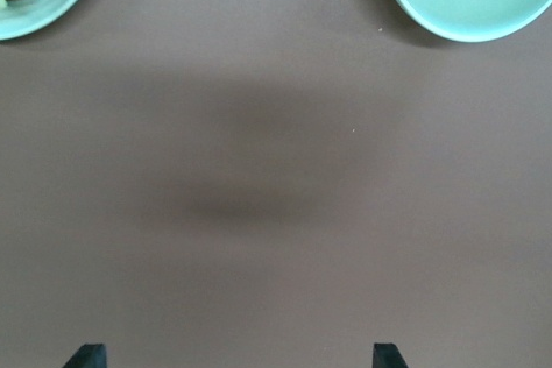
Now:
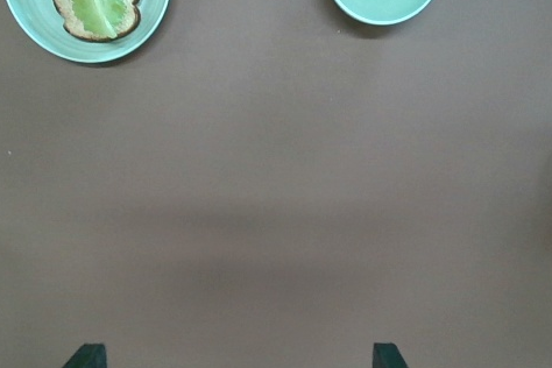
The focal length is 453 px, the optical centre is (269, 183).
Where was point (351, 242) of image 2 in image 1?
[349, 319]
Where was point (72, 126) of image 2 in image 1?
out of view
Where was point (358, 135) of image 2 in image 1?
[382, 186]
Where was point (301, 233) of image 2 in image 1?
[284, 304]
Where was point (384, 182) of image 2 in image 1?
[407, 249]
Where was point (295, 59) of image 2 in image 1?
[307, 66]
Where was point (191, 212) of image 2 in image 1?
[132, 268]
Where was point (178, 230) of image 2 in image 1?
[112, 289]
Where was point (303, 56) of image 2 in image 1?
[321, 62]
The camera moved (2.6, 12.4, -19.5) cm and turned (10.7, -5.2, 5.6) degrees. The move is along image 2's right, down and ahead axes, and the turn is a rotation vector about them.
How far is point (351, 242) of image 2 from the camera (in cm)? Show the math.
In image 1: (349, 319)
Lens distortion: small
With the camera's turn undone = (349, 319) rotated by (-10.7, 5.2, -5.6) degrees = (419, 411)
Shift in y = 411 - 242 = 169 px
Pixels from centre = 411 - 183 = 228 px
Depth = (focal length · move down - pixels from centre · move ahead) / shift = (453 · 12.4 - 228 · (-19.5)) / 169 = (5617.2 - (-4446)) / 169 = 10063.2 / 169 = 59.5 cm
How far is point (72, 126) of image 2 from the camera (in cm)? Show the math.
In image 1: out of view, so can't triangulate
Depth ≈ 57.4 cm
